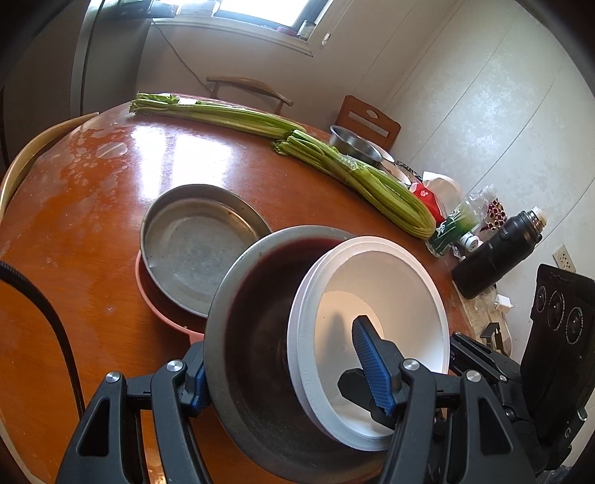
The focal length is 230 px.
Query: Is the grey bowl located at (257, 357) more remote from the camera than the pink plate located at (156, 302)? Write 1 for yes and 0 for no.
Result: 0
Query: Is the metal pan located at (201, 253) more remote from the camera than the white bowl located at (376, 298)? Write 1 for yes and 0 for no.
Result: 1
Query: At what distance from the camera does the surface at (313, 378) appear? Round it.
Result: 8 centimetres.
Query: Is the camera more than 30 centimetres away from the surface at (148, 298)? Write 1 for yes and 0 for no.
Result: 0
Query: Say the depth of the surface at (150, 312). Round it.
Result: About 17 centimetres from the camera.
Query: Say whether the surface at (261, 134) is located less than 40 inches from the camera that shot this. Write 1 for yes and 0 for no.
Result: 1
